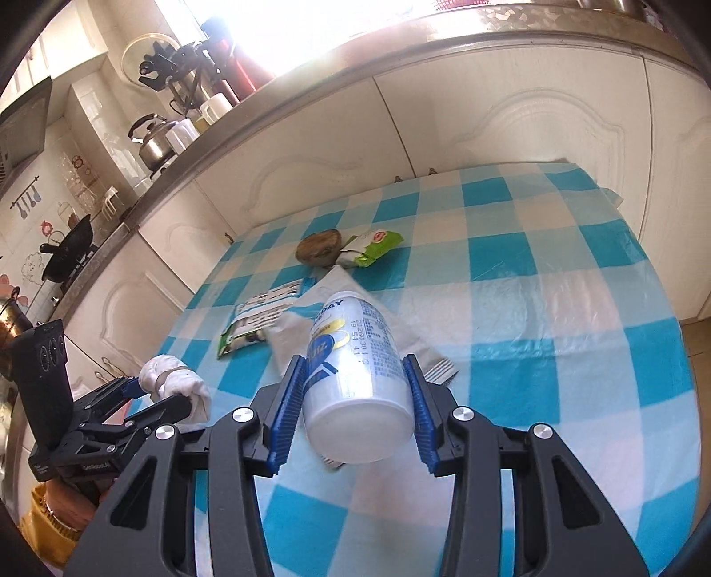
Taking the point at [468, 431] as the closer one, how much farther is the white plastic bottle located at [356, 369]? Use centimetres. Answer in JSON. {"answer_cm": 2.5}
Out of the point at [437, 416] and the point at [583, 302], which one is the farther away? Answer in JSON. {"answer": "point at [583, 302]"}
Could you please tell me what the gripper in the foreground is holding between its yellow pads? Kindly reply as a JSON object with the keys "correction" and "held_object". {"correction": "The gripper's pads are blue, not yellow.", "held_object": "white bottle"}
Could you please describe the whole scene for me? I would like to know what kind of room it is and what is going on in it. This is a kitchen with pale cabinets and a counter running around a table with a blue and white checked covering. A black gripper with blue pads is holding a white bottle over the table, where a few packets and a roundish brown object are lying. On the left, another black gripper is holding a crumpled white cloth, and a kettle and a dark pan can be seen in the background.
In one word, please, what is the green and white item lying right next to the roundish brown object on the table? Wrapper
